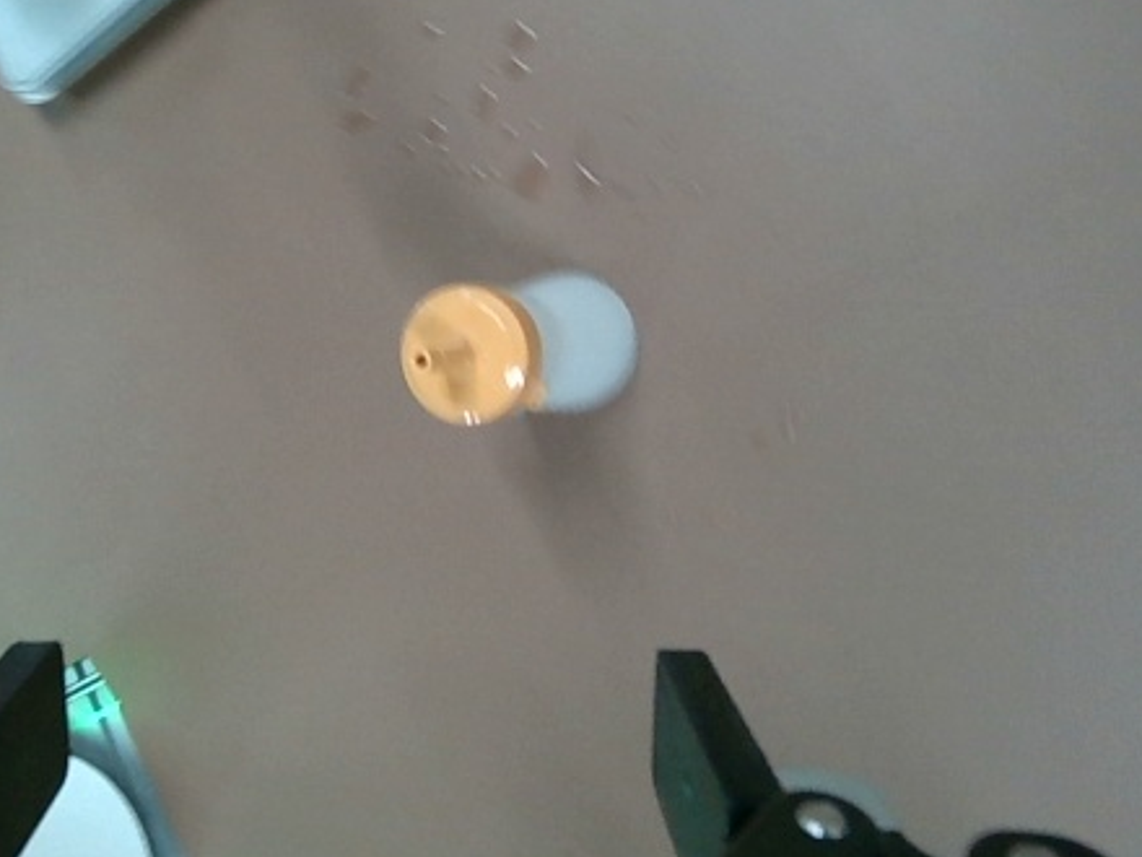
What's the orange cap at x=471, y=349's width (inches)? 2.1 in
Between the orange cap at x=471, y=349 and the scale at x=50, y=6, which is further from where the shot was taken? the scale
